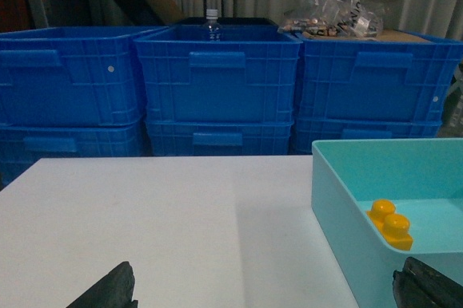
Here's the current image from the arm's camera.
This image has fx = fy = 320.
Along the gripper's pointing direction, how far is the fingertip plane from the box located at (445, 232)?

I'd say 10.4 in.

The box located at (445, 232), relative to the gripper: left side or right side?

Should be right.

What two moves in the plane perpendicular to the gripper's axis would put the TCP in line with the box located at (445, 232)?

The gripper should go 10.4 in right and 7.6 in down.

